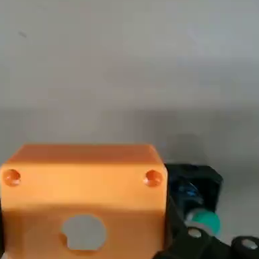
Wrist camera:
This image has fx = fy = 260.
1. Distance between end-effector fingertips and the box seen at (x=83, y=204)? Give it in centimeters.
around 4 centimeters
